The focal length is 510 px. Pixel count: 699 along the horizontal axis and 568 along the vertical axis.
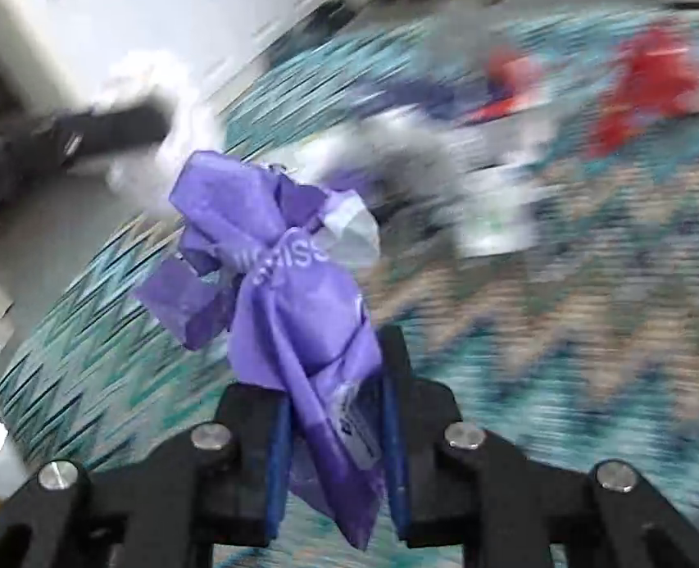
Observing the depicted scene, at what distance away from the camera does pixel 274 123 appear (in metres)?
0.471

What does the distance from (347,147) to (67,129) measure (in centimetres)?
18.5

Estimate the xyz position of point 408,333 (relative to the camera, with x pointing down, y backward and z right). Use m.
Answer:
(0.024, -0.237, 0.028)

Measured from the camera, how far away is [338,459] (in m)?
0.096

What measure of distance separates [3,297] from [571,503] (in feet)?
7.188

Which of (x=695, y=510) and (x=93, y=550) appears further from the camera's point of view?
(x=695, y=510)

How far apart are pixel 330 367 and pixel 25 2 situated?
1888 mm

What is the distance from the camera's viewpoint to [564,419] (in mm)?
175

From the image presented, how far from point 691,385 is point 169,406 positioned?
10.11 inches

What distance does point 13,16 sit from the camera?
1.290 meters

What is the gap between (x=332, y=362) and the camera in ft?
0.333

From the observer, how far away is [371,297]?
26.3 cm

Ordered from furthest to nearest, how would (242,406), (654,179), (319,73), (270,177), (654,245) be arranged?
1. (319,73)
2. (654,179)
3. (654,245)
4. (270,177)
5. (242,406)

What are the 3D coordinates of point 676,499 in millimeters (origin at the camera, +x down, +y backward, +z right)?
(77, -132, 109)

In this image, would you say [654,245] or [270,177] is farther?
[654,245]

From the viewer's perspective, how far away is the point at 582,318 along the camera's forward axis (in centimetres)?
20.0

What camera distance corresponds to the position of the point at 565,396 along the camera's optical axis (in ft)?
0.594

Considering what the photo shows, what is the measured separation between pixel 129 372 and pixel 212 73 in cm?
196.9

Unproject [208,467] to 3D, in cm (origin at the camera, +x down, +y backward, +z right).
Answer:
(3.1, -7.8, -2.3)

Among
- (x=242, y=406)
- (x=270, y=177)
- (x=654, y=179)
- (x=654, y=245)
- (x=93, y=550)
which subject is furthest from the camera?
(x=654, y=179)

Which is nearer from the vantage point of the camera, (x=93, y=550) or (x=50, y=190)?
(x=93, y=550)

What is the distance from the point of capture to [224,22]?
1.943 metres

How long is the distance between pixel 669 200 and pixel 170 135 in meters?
0.229
